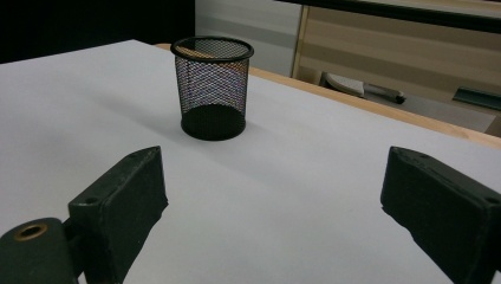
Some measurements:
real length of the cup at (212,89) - 12.6 cm
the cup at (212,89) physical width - 7.6 cm
